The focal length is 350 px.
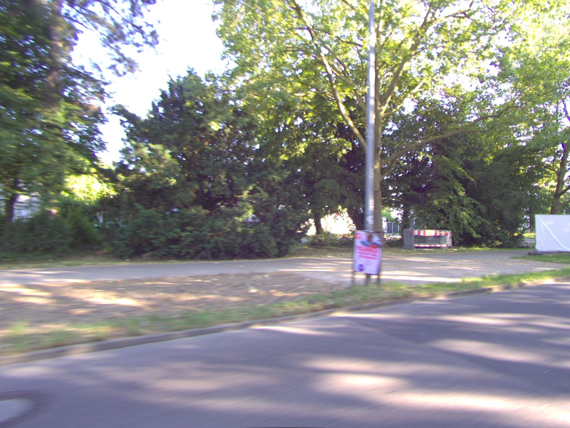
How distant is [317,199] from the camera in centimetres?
1871

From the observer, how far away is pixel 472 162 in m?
25.0

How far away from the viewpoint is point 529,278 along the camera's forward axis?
998 centimetres

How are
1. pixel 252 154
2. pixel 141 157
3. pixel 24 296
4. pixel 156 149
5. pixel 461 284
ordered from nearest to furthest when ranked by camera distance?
pixel 24 296 < pixel 461 284 < pixel 141 157 < pixel 156 149 < pixel 252 154

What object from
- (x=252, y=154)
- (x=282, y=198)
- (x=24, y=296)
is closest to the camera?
(x=24, y=296)

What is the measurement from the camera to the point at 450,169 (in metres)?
22.4

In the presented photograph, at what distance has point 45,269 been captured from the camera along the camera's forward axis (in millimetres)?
12323

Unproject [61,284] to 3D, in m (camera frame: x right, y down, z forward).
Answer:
(-5.53, 1.68, 8.73)

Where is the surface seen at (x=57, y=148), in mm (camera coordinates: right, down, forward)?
(-7993, -2216, 12465)

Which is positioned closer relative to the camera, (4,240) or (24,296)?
(24,296)

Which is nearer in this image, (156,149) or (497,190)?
(156,149)

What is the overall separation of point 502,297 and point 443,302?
72.3 inches

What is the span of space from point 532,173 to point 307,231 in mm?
24325

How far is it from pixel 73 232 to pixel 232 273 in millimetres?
8793

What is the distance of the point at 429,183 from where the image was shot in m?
24.3

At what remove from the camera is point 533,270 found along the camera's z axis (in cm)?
1203

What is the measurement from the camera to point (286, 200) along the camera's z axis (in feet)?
52.6

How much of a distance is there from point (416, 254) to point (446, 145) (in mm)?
11761

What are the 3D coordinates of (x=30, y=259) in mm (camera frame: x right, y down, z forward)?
(-9124, 1583, 12707)

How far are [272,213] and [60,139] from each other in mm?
8837

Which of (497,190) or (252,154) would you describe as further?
(497,190)

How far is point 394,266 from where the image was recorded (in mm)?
12941

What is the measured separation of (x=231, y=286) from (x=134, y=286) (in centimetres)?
238
